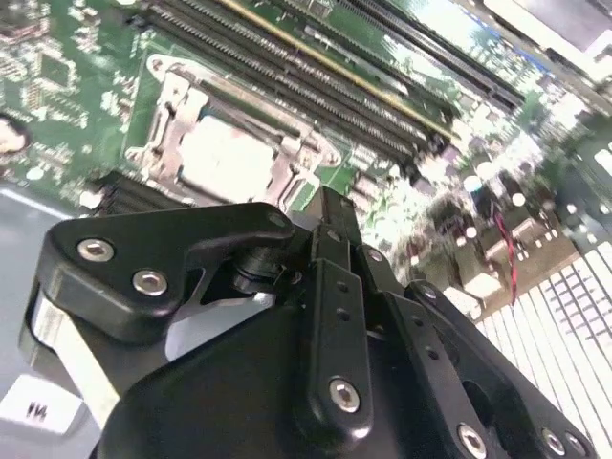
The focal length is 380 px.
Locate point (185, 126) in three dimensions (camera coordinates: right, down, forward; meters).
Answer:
(-0.060, -0.050, 0.189)

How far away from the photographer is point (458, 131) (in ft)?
0.532

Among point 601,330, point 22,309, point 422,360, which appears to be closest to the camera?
point 422,360

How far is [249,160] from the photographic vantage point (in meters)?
0.197

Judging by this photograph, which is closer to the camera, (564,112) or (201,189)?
(564,112)

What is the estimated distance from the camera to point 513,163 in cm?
19.0

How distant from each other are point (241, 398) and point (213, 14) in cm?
15.5

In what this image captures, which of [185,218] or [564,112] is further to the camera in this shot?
[564,112]

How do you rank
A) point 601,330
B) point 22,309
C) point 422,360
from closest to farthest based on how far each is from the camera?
point 422,360
point 601,330
point 22,309

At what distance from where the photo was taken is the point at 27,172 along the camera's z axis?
0.749ft

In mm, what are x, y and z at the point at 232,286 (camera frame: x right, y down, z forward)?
(-20, 17, 107)

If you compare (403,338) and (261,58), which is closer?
(403,338)

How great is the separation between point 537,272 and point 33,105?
27.8 cm

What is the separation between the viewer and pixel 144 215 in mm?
85

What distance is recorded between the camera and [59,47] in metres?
0.176

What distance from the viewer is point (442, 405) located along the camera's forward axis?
6.8 cm

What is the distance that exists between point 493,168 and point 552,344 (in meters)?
0.086

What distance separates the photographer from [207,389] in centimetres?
6.0

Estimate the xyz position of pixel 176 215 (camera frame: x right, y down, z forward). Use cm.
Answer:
(-3.1, -0.3, 9.1)

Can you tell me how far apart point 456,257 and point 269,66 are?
0.502 feet

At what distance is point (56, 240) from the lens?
6.8 cm

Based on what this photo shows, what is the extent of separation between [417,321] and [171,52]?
0.518 ft

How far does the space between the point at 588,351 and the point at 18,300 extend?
0.270 metres
